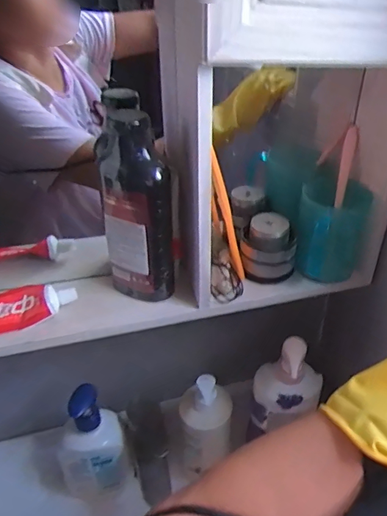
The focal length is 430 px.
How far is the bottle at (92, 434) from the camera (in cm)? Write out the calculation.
Opposite edges: (79, 385), (110, 493)
Real span ≈ 15.1 cm
Span in pixels = sqrt((110 - 79)^2 + (493 - 385)^2) = 112 px
Distance = focal length * real span / span in pixels = 430 * 15.1 / 112 = 58.0 cm
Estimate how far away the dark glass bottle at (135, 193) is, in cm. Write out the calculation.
Opposite edges: (127, 109), (148, 301)
Real span ≈ 19.8 cm
Span in pixels = sqrt((148 - 127)^2 + (301 - 109)^2) = 193 px
Distance = focal length * real span / span in pixels = 430 * 19.8 / 193 = 44.1 cm
